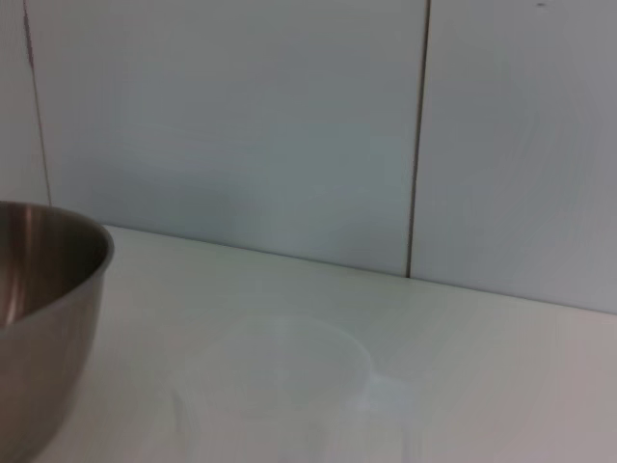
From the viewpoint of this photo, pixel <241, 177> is 529 mm away.
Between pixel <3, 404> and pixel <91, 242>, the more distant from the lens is pixel <91, 242>.
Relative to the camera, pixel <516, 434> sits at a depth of 300 mm.
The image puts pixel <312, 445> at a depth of 288 mm.
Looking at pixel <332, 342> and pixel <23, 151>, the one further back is pixel <23, 151>.
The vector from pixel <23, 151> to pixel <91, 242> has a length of 380 mm.
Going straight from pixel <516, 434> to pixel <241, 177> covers 323 mm.
